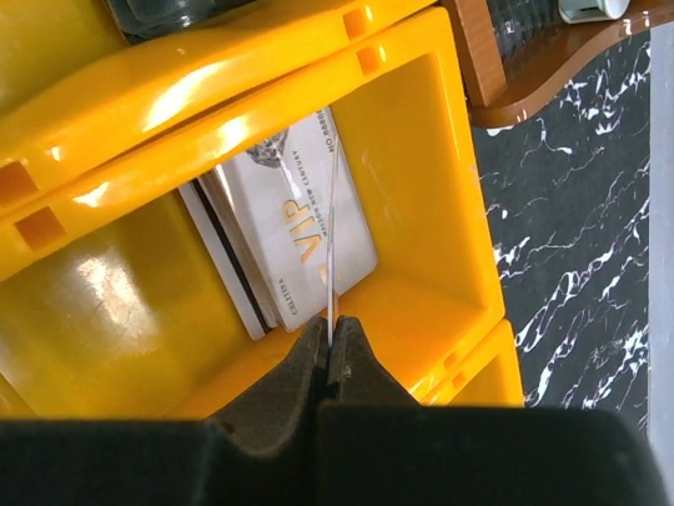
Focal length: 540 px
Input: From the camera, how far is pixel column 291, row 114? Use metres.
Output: 0.13 m
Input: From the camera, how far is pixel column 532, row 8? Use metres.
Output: 0.28 m
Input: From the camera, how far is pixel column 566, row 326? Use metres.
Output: 0.41 m
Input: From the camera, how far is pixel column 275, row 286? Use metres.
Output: 0.21 m
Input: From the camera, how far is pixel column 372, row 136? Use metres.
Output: 0.20 m
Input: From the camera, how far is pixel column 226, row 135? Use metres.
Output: 0.12 m
